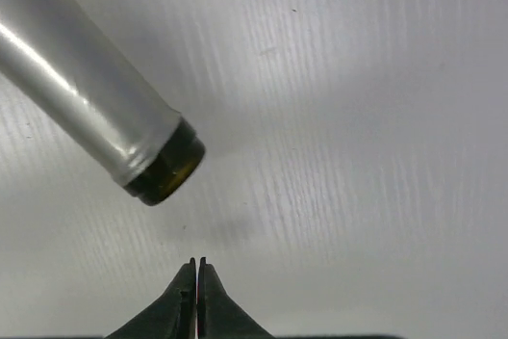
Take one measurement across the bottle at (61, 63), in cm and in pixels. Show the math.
Physical span ≈ 2.6 cm
Opposite edges: (32, 98), (94, 26)
Span in the image = √((94 - 32)² + (98 - 26)²) = 95 px
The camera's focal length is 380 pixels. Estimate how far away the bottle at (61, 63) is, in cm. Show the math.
Distance from the camera = focal length · physical span / span in the image = 380 · 2.6 / 95 = 10.4 cm
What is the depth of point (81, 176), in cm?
15.9
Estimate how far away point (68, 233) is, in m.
0.17
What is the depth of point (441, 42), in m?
0.14
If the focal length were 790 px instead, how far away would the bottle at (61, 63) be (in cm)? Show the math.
Distance from the camera = focal length · physical span / span in the image = 790 · 2.6 / 95 = 21.6 cm
